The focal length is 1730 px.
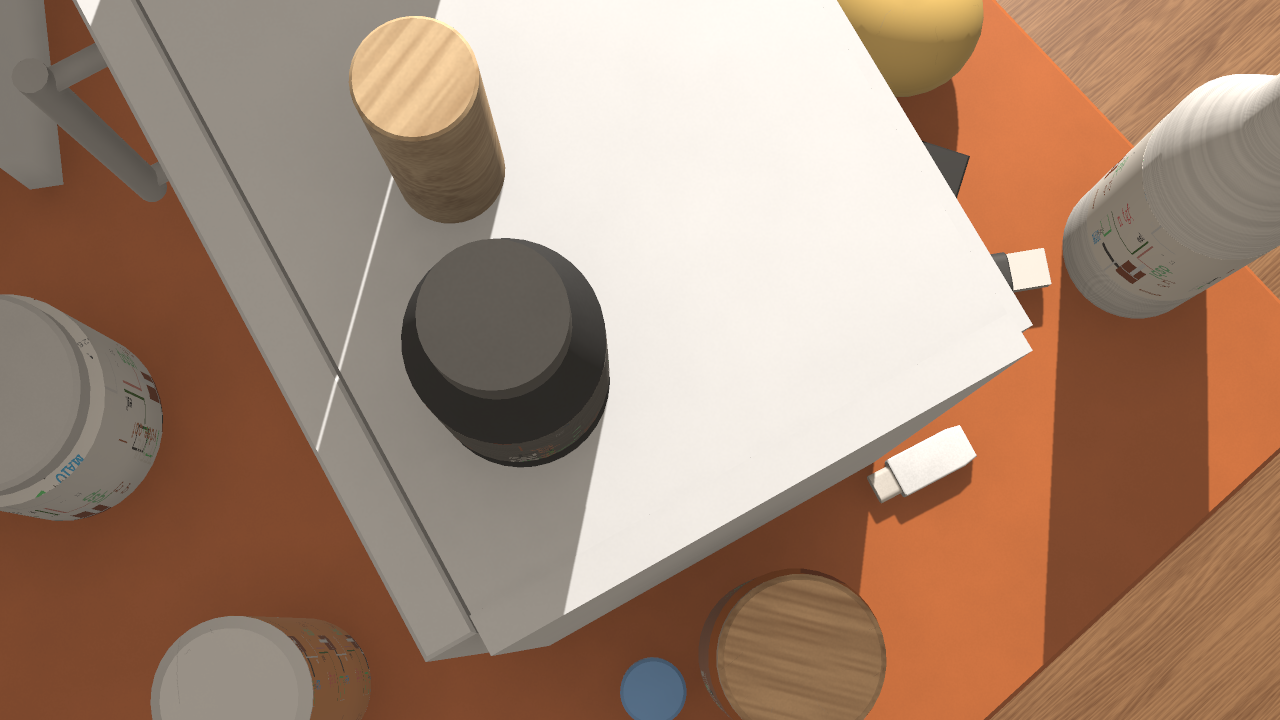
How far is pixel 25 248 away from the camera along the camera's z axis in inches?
28.37

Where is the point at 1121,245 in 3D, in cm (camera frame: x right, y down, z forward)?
(18.0, -4.3, 64.9)

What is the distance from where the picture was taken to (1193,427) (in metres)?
0.710

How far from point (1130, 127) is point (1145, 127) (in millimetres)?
12

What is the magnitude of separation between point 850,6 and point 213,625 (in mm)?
336

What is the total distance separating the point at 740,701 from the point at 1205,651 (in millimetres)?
895

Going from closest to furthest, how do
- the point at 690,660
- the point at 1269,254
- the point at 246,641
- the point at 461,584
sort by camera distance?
1. the point at 461,584
2. the point at 246,641
3. the point at 690,660
4. the point at 1269,254

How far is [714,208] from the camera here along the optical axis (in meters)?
0.432

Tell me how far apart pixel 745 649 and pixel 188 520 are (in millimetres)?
255

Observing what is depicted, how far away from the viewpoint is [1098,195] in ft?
2.200

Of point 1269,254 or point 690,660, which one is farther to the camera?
point 1269,254

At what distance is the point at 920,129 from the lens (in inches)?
28.72

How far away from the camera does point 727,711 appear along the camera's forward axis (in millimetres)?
592

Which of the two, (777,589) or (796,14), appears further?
(777,589)

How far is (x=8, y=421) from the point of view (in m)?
0.605

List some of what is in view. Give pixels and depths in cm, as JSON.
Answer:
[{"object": "jar", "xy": [793, 649], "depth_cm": 57.7}, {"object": "bottle", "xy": [508, 351], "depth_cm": 33.5}]

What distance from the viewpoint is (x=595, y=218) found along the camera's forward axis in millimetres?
431

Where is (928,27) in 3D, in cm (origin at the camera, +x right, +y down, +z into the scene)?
(11.2, -12.9, 67.2)
